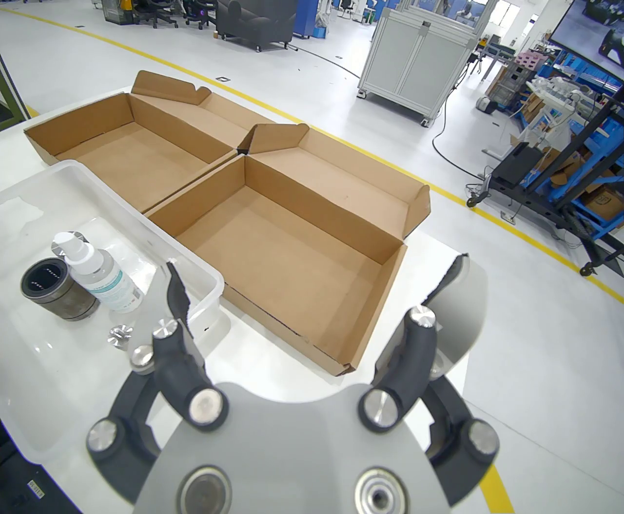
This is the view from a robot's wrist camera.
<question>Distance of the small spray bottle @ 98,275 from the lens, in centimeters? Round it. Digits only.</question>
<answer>23</answer>
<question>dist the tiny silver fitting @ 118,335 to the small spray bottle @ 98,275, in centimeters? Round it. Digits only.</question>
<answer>8</answer>
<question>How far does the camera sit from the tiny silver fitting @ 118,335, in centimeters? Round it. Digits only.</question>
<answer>26</answer>
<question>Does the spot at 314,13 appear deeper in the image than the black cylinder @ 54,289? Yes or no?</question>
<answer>yes</answer>
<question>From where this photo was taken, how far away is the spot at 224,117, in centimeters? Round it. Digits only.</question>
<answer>63</answer>
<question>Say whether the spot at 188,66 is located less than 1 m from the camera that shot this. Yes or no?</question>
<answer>no</answer>
